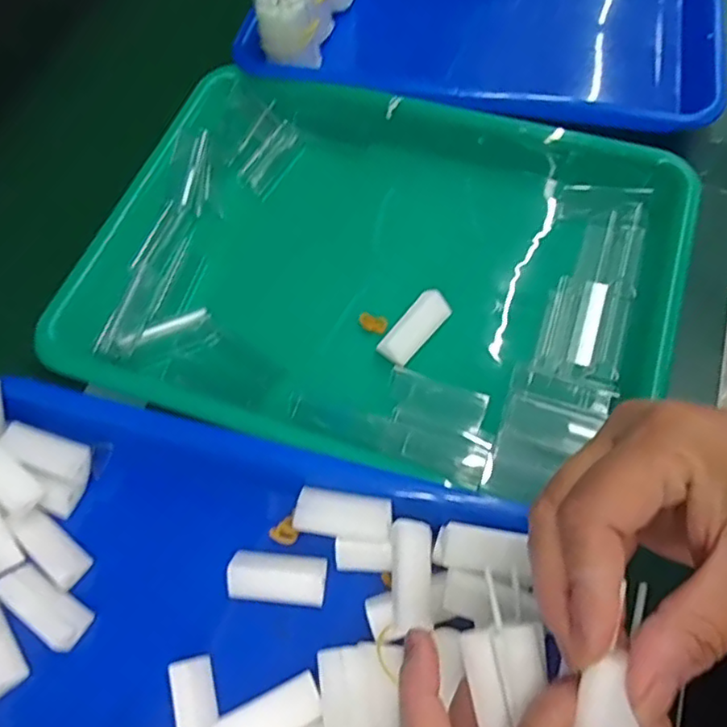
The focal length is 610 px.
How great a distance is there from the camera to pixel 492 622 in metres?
0.201

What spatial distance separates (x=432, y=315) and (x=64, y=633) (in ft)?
0.801

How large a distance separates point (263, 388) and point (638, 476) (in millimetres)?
213

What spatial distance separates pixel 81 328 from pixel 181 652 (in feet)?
0.597

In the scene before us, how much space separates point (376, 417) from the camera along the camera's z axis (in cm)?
33.0

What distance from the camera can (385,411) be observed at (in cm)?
33.2

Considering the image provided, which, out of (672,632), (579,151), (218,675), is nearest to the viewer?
(672,632)

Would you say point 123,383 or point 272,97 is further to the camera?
point 272,97

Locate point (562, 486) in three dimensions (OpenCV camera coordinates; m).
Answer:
(0.066, 0.041, 0.201)

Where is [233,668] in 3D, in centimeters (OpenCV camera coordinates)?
(-6.1, 14.2, 28.4)

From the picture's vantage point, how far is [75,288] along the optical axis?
354 millimetres

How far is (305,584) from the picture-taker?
0.291m

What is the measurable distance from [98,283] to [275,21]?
0.208 metres

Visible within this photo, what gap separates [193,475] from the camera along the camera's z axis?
1.030ft

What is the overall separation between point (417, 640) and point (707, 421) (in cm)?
11.6

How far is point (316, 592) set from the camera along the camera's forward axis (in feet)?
0.953

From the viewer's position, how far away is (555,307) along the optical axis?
35.7 centimetres

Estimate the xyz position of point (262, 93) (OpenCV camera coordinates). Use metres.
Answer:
(-0.069, -0.184, 0.414)

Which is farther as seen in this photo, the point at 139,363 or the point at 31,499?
the point at 139,363

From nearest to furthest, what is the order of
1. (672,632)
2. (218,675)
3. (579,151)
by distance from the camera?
(672,632) → (218,675) → (579,151)

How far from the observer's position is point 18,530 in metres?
0.301

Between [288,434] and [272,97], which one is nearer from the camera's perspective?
[288,434]

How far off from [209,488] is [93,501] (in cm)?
6.4
